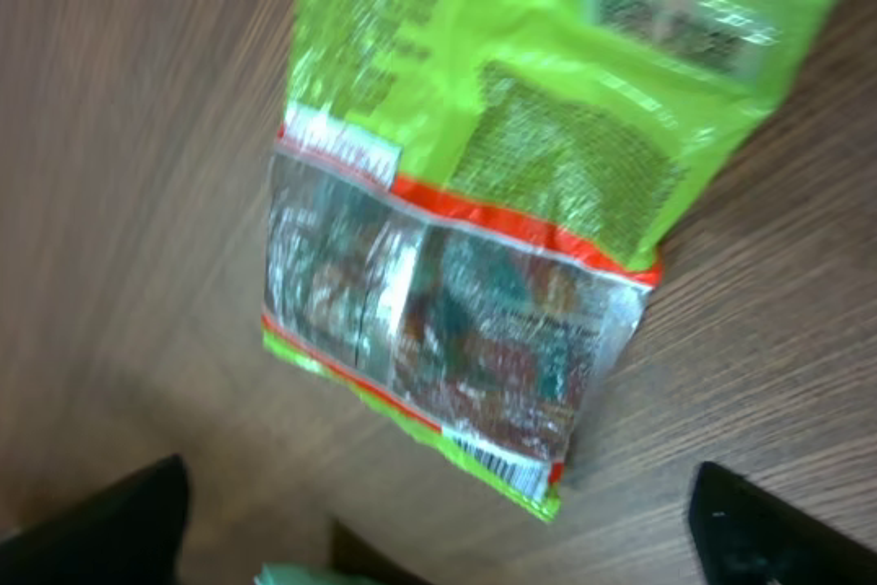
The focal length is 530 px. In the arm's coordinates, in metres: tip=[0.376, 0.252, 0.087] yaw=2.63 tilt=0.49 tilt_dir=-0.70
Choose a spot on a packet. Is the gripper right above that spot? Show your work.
Packet: at (514, 131)
Going straight down, the gripper lands at: (557, 334)
Offset right in the picture ≈ -0.015 m
Offset up in the picture ≈ 0.058 m
Picture right, in the arm's axes = (cos(yaw), sin(yaw)) = (cos(2.63), sin(2.63)) = (-0.872, 0.490)
Picture up, in the arm's axes = (-sin(yaw), cos(yaw)) = (-0.490, -0.872)
Move = offset right × picture right + offset up × picture up = -0.015 × (-0.872, 0.490) + 0.058 × (-0.490, -0.872) = (-0.015, -0.058) m
Goal = tip + move = (0.376, 0.252) + (-0.015, -0.058) = (0.361, 0.194) m
Length of the move = √((-0.015)² + (-0.058)²) = 0.060 m
Lined up (within 0.02 m)? 0.060 ≥ 0.02, so no
